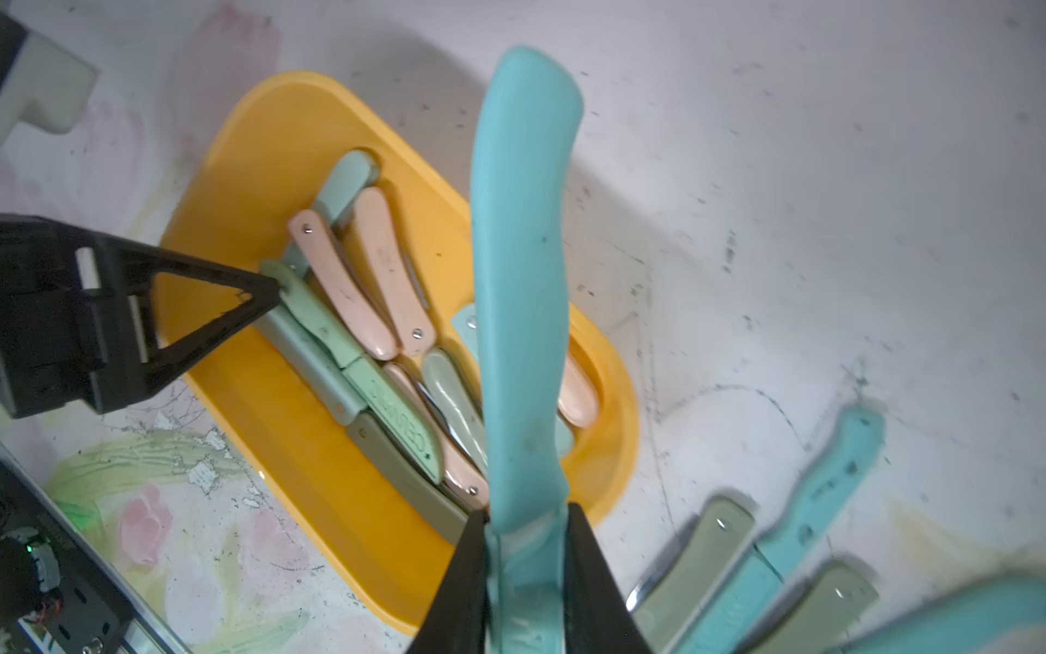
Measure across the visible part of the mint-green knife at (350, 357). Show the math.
True size ≈ 16.3 cm
Edges: (270, 260), (443, 470)
Size in the image = √((443 - 270)² + (470 - 260)²) = 272 px
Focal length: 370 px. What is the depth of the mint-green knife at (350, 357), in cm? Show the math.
Distance from the camera = focal length × true size / size in the image = 370 × 16.3 / 272 = 22.2 cm
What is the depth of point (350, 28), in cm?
23.3
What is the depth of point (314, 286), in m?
0.241
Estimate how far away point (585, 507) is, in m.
0.152
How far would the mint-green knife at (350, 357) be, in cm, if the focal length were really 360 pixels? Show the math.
Distance from the camera = focal length × true size / size in the image = 360 × 16.3 / 272 = 21.6 cm
